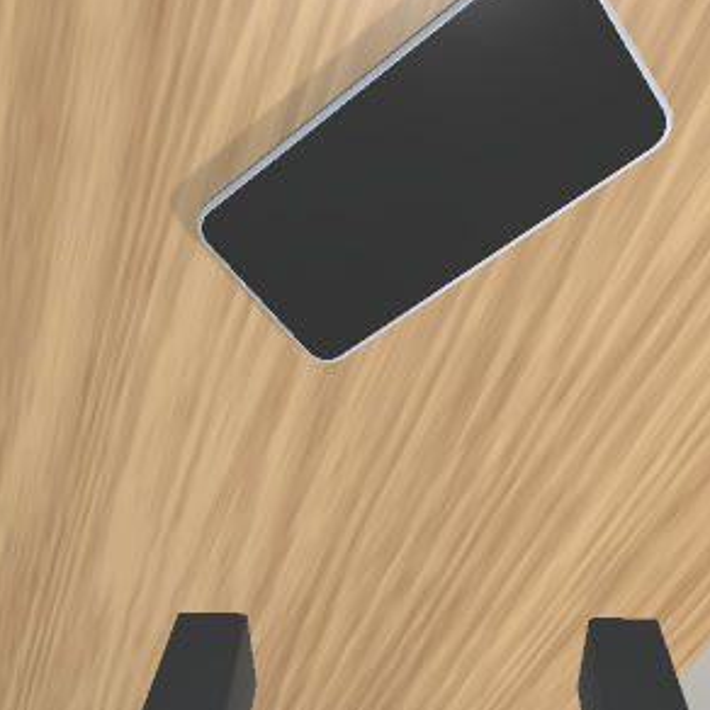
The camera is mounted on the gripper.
Distance (the phone located at (441,154), the spot at pixel (244,545))	0.19 m
closer to camera (the spot at pixel (665,509) vs the phone located at (441,154))	the phone located at (441,154)
the spot at pixel (421,647) z distance from camera	0.42 m
camera range to the spot at pixel (643,470)	0.36 m
more distant of the spot at pixel (244,545) / the spot at pixel (288,42)	the spot at pixel (244,545)
3D distance between the spot at pixel (662,47) and the spot at pixel (643,470)	0.16 m
the spot at pixel (122,20) observed depth	0.30 m
